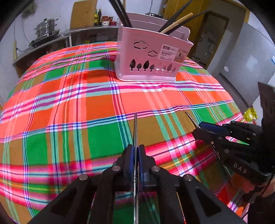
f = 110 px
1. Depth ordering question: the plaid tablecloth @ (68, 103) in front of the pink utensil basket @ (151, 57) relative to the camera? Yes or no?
yes
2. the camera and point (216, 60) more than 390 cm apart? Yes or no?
no
